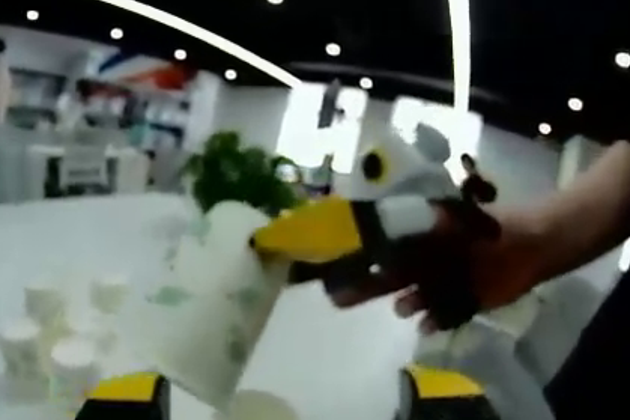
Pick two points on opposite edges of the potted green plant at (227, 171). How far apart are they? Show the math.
Physical size: about 27.6 cm
Endpoints: (183, 169), (280, 175)
Size in pixels = sqrt((280 - 183)^2 + (175 - 169)^2) = 97 px
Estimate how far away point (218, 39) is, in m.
4.031
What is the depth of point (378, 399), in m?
0.390
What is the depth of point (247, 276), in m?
0.136
